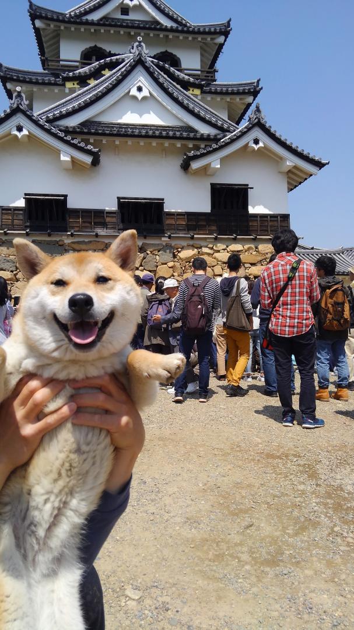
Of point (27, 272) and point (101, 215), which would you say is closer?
point (27, 272)

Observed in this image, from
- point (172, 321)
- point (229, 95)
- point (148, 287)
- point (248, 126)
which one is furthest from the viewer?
point (229, 95)

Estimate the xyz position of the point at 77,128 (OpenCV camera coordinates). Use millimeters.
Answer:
(-3429, -6427, 14875)

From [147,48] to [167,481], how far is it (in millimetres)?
22883

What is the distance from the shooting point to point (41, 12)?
19859 mm

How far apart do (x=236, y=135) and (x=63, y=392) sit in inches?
584

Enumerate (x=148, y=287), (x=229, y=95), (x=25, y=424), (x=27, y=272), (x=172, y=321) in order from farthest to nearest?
(x=229, y=95)
(x=148, y=287)
(x=172, y=321)
(x=27, y=272)
(x=25, y=424)

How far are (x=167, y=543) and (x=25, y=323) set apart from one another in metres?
2.29

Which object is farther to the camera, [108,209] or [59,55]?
[59,55]

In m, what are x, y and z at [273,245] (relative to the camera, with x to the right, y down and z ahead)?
(1.38, -0.98, 6.16)

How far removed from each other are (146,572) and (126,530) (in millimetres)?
599

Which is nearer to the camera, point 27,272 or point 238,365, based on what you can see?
point 27,272

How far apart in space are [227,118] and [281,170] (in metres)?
8.00

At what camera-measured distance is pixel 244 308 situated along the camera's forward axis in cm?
750

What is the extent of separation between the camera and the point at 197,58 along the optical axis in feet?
72.3

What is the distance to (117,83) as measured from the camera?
1609cm

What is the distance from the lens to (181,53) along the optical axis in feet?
71.8

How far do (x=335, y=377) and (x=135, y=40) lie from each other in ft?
65.2

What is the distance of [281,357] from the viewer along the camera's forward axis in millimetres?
5828

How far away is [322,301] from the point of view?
701 cm

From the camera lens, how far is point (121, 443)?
178 centimetres

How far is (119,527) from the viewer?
3627 mm

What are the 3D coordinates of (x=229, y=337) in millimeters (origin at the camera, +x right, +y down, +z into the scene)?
(948, 406, 7816)
